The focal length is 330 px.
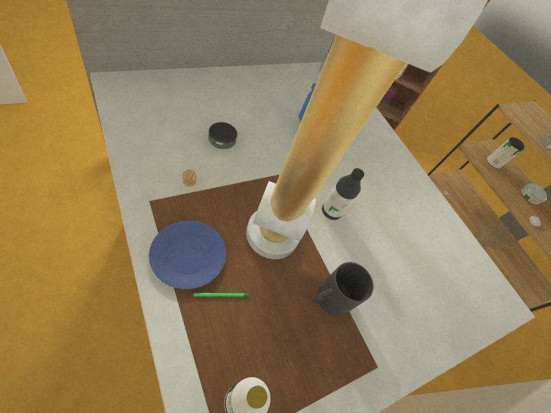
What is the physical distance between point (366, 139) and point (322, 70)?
2.709 ft

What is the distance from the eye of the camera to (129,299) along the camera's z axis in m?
1.568

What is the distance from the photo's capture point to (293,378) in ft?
2.244

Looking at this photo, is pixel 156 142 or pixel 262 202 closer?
pixel 262 202

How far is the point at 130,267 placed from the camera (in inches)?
64.95

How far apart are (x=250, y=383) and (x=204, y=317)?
215 mm

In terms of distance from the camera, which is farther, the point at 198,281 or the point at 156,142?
the point at 156,142

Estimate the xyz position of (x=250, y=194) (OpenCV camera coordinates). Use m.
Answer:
(-0.070, -0.034, 0.914)

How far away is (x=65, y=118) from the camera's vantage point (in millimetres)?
2050

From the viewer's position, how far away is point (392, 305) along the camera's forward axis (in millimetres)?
831

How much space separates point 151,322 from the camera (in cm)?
67.9

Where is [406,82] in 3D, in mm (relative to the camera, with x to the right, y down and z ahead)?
(888, -842, 2222)

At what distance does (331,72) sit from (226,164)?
62.3cm

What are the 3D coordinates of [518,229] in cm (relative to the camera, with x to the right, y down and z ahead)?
(156.0, 14.8, 209.2)

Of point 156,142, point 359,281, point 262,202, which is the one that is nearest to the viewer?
point 262,202

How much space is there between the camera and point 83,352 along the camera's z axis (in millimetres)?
1408

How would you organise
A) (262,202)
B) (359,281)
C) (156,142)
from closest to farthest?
(262,202) → (359,281) → (156,142)

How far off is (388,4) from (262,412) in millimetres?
565

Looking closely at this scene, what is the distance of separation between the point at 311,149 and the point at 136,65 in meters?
0.863

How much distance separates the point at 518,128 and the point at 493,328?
0.735 metres

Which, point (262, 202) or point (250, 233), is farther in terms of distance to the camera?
point (250, 233)

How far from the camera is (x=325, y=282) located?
760 millimetres

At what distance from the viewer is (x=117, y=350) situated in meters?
1.443
